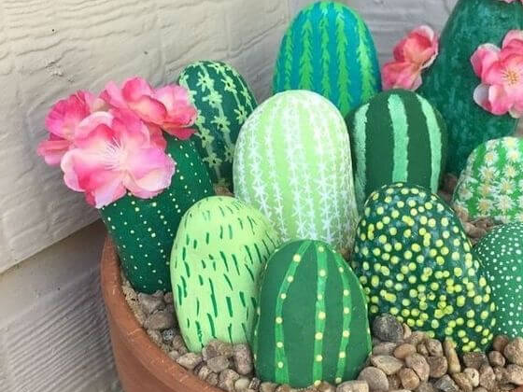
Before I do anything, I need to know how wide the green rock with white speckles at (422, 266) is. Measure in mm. Approx. 68 mm
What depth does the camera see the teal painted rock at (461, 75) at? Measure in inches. Approx. 30.8 in
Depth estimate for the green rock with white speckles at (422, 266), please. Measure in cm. Approx. 65.0 cm
